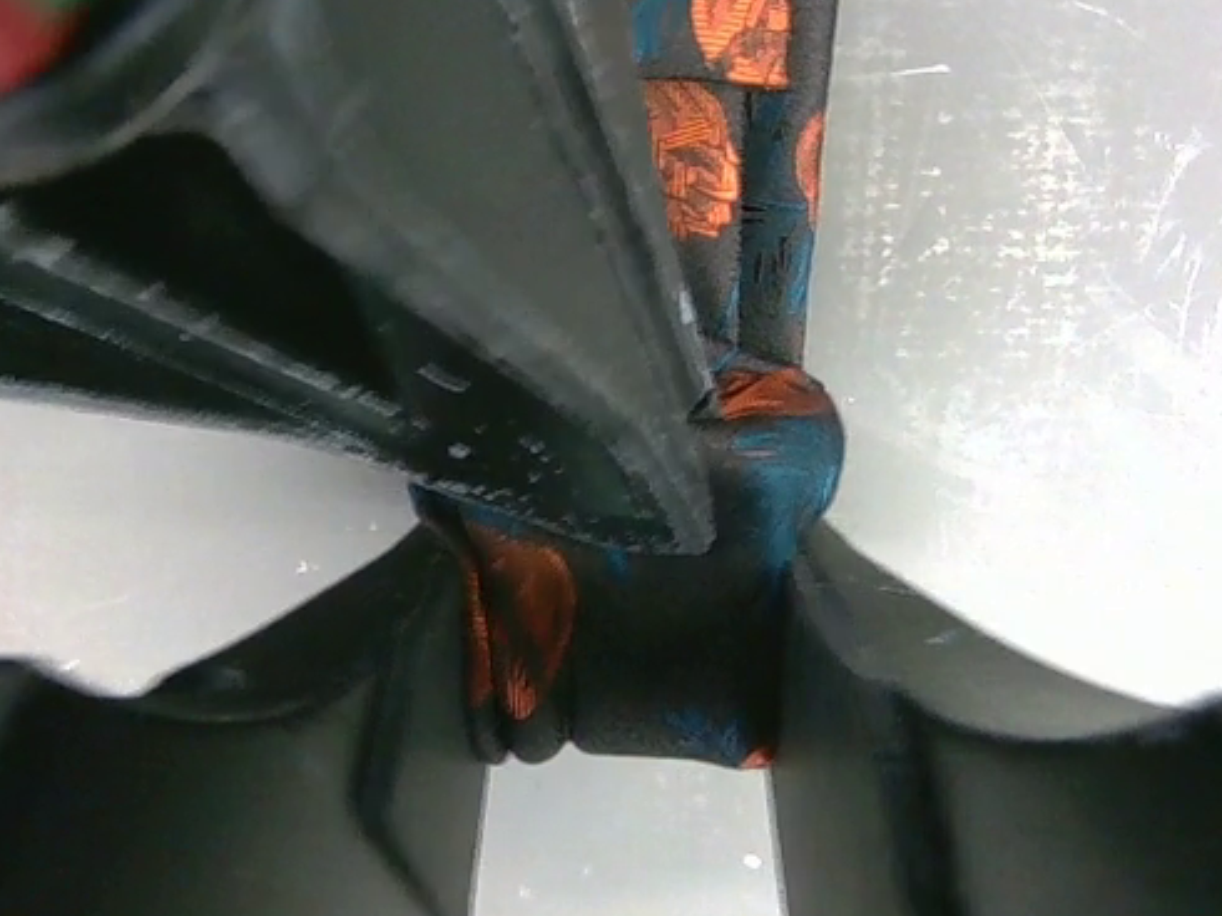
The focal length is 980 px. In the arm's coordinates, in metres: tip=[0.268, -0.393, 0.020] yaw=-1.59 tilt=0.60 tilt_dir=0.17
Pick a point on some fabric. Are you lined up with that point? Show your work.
Fabric: pixel (611, 650)
Spot straight below the gripper: (626, 497)
Error right in the picture ≈ 0.004 m
Error up in the picture ≈ -0.003 m
Picture right, in the arm's axes = (cos(yaw), sin(yaw)) = (cos(-1.59), sin(-1.59)) = (-0.019, -1.000)
Picture up, in the arm's axes = (-sin(yaw), cos(yaw)) = (1.000, -0.019)
Move = error right * picture right + error up * picture up = 0.004 * (-0.019, -1.000) + (-0.003) * (1.000, -0.019) = (-0.003, -0.004) m
New position = tip + move = (0.268, -0.393) + (-0.003, -0.004) = (0.265, -0.397) m
Length of the move = sqrt((-0.003)^2 + (-0.004)^2) = 0.005 m
Lined up (within 0.02 m)? 0.005 < 0.02, so yes
